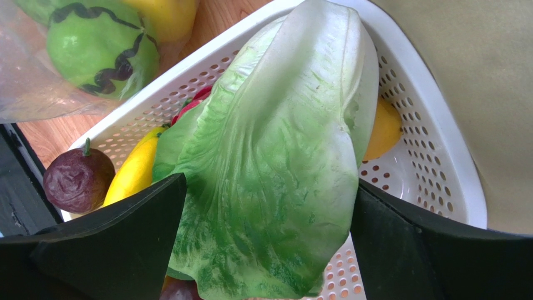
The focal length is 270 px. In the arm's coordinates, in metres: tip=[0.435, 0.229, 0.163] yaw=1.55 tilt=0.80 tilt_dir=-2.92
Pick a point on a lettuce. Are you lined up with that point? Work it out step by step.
Lettuce: pixel (275, 156)
Spot straight below the gripper: (261, 180)
Offset right in the picture ≈ 0.013 m
Offset up in the picture ≈ 0.017 m
Picture right, in the arm's axes = (cos(yaw), sin(yaw)) = (cos(1.55), sin(1.55)) = (0.021, 1.000)
Picture up, in the arm's axes = (-sin(yaw), cos(yaw)) = (-1.000, 0.021)
Move = offset right * picture right + offset up * picture up = 0.013 * (0.021, 1.000) + 0.017 * (-1.000, 0.021) = (-0.017, 0.013) m
Goal = tip + move = (0.435, 0.229) + (-0.017, 0.013) = (0.418, 0.242) m
Length of the move = sqrt((-0.017)^2 + 0.013^2) = 0.021 m
Lined up (within 0.02 m)? 0.021 >= 0.02, so no
